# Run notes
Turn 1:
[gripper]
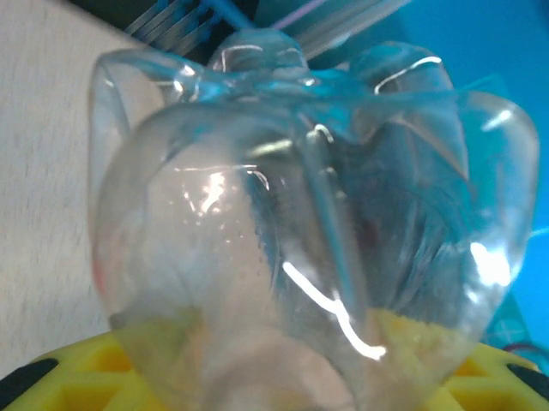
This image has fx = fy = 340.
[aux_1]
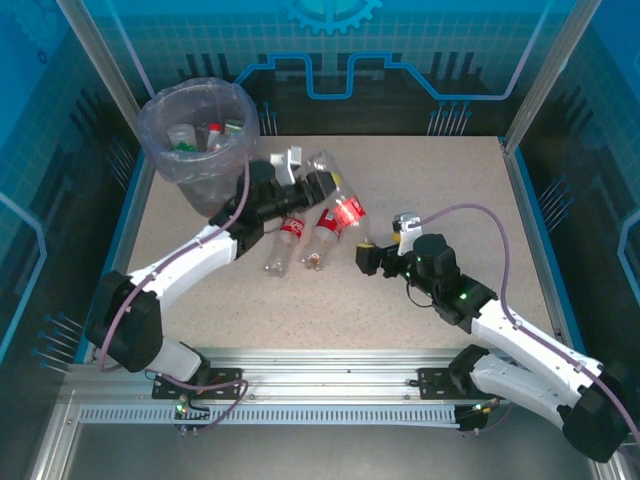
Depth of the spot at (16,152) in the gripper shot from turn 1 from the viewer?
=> 327mm
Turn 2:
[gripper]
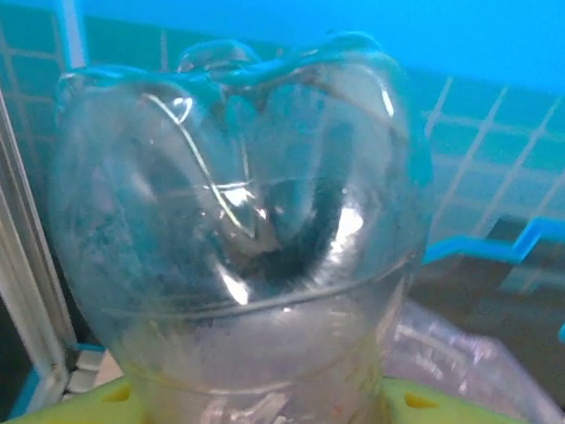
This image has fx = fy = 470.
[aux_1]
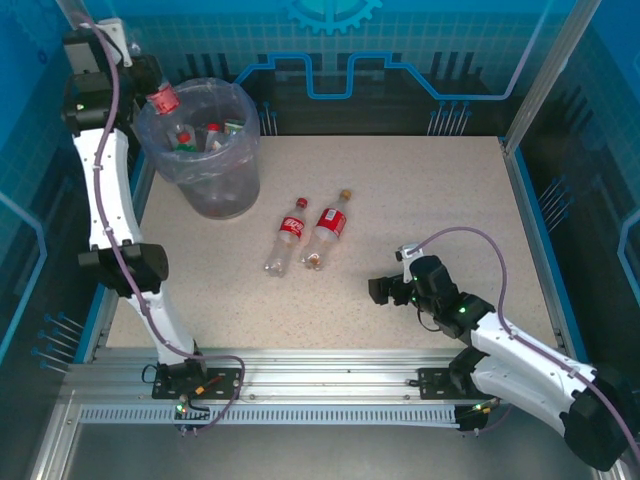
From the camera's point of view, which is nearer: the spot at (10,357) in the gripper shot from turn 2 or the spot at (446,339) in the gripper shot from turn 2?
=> The spot at (446,339) in the gripper shot from turn 2
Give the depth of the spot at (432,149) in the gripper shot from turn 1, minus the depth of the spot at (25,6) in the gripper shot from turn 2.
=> -101mm
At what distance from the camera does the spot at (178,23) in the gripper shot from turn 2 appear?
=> 294mm
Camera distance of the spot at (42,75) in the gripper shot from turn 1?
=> 382mm
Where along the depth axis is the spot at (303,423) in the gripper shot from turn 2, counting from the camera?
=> 64mm
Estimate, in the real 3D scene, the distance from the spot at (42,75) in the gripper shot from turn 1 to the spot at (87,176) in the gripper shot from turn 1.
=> 129mm
